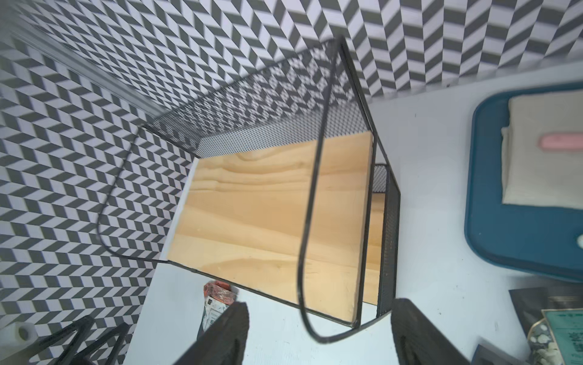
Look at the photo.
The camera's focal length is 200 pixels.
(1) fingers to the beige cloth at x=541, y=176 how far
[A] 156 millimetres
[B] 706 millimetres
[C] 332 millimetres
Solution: [C] 332 millimetres
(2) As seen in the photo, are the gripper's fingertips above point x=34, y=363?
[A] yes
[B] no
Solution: [A] yes
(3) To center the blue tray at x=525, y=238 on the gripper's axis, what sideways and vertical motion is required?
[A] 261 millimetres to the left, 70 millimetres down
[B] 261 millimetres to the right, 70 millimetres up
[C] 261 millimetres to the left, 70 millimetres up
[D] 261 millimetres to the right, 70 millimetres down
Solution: [D] 261 millimetres to the right, 70 millimetres down
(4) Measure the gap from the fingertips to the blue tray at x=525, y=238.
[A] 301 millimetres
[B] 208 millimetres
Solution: [A] 301 millimetres
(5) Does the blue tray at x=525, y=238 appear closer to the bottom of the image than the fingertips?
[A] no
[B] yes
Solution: [A] no
